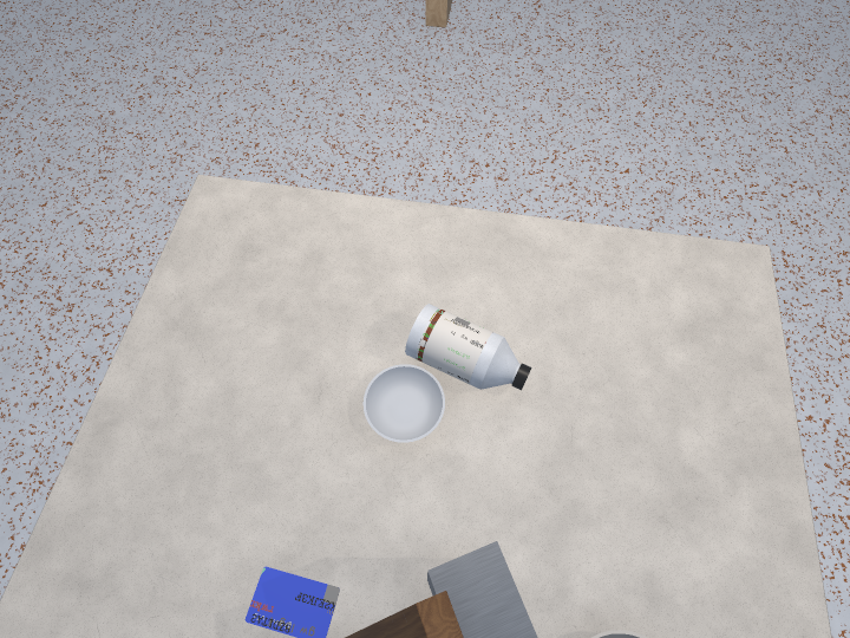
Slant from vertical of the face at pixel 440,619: 62°
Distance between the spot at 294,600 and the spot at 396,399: 9.5 in
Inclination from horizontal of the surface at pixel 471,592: 0°
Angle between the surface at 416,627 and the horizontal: 62°
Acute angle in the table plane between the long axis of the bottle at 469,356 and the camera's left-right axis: 27°
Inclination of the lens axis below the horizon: 62°
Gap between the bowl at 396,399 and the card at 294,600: 6.3 in
